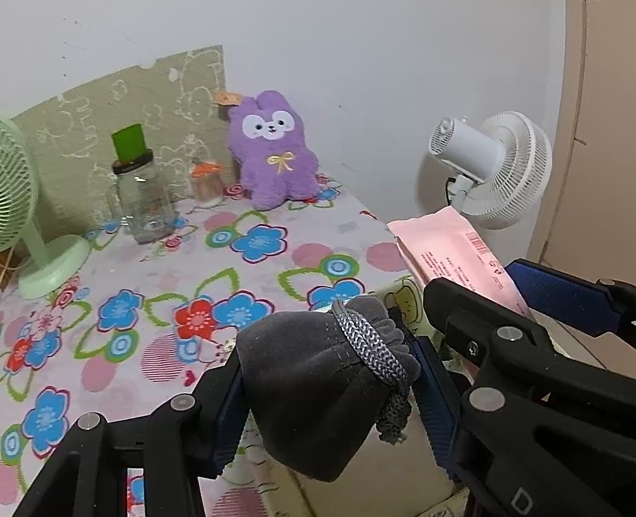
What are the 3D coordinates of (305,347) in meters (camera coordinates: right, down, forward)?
(-0.004, 0.025, 0.093)

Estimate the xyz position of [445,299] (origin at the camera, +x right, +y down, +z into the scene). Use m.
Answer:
(0.043, 0.014, 0.106)

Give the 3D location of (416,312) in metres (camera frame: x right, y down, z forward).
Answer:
(0.075, 0.042, 0.245)

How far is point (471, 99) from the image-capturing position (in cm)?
74.1

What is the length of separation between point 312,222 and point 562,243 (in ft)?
3.386

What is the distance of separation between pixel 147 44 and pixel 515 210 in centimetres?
77.8

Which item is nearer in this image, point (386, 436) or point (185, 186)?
point (386, 436)

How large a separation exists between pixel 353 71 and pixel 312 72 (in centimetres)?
9.0

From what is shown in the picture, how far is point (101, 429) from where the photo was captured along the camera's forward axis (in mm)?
61

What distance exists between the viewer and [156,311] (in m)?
0.370

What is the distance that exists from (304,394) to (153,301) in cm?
36.3

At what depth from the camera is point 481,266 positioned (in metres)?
0.127

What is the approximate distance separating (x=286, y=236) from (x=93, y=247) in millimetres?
370

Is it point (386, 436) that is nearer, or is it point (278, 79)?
point (386, 436)

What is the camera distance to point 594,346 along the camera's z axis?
890 millimetres

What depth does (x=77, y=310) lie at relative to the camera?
37.9cm

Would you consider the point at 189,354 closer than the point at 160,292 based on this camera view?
Yes

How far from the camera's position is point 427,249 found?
133 mm

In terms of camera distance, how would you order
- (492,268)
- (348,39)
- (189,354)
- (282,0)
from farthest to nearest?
(348,39) > (282,0) > (189,354) > (492,268)

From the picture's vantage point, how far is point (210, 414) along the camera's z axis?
0.073m

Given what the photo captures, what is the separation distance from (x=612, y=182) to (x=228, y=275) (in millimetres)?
1094

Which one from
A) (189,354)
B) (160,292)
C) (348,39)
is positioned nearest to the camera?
(189,354)

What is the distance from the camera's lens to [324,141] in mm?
676
